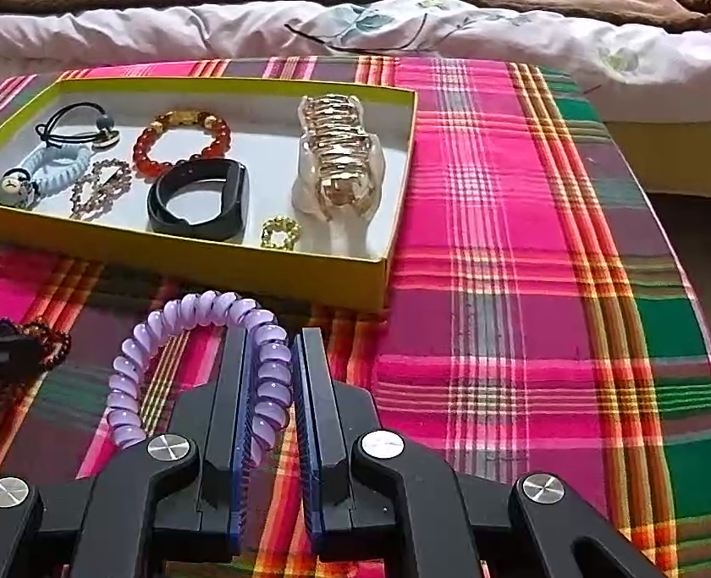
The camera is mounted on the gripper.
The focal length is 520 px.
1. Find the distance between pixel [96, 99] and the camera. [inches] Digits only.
13.5
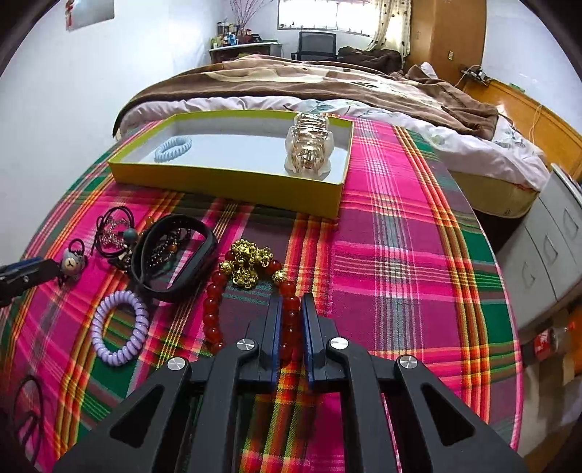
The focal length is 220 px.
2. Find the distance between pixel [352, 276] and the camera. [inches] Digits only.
5.6
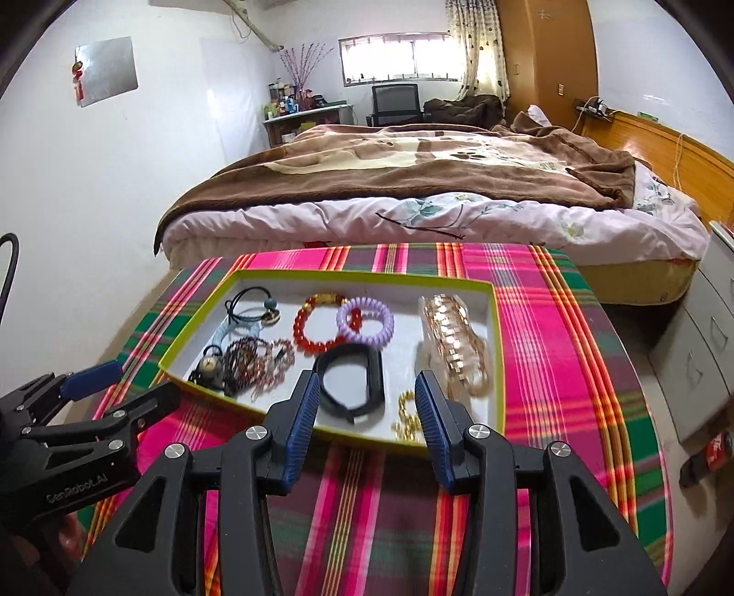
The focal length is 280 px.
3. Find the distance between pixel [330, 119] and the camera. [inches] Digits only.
82.4
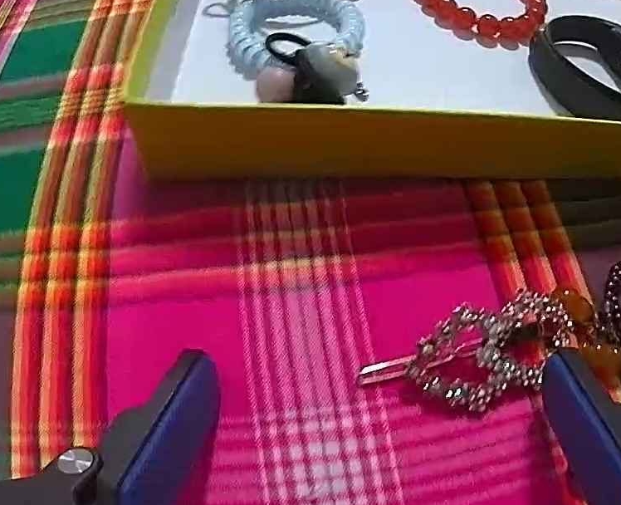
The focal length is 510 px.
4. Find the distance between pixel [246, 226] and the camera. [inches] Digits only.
5.8
